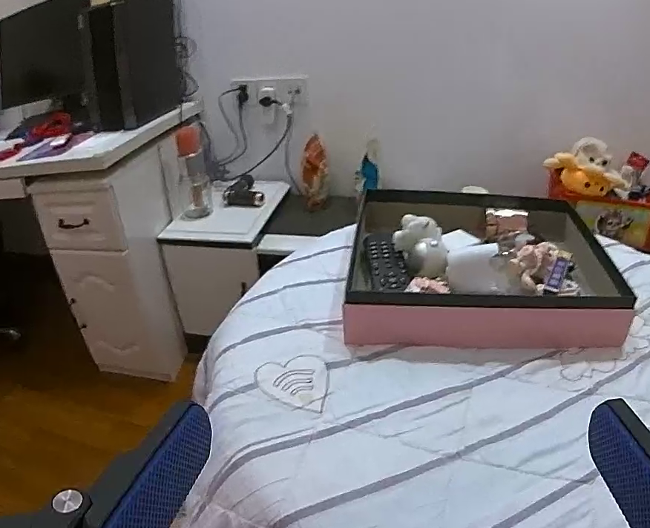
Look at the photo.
Prompt: distance from camera to the point at (303, 418)? I need it in cm.
Response: 34.7

Prompt: Give me the depth of the point at (210, 223). I need it in cm.
Response: 128.8

Prompt: In this picture, how far from the camera is the point at (465, 492)? I need it in cm.
Response: 27.7

Prompt: Determine whether the point at (398, 57) is located at a distance greater than 60 cm from the camera. Write 1 for yes and 0 for no.
Response: 1

Prompt: the depth at the point at (138, 38)? I need it in cm.
Response: 108.4

